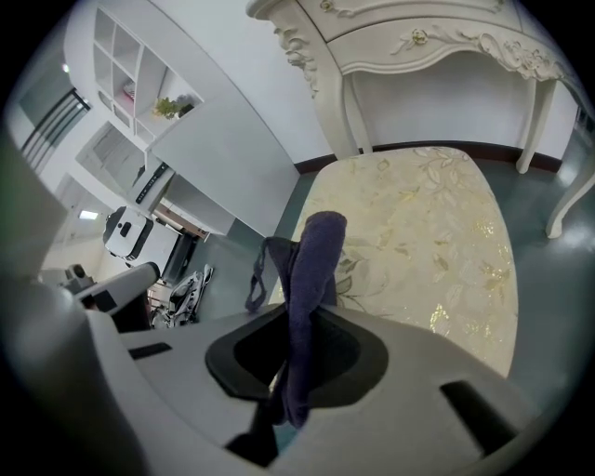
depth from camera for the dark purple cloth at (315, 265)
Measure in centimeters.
9.5 centimeters.
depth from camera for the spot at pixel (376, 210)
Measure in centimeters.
13.4 centimeters.
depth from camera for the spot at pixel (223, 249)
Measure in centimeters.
112.4 centimeters.
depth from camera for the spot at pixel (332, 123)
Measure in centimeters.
27.2 centimeters.
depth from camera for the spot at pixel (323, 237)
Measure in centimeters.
10.1 centimeters.
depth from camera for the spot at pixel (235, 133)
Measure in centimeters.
59.7 centimeters.
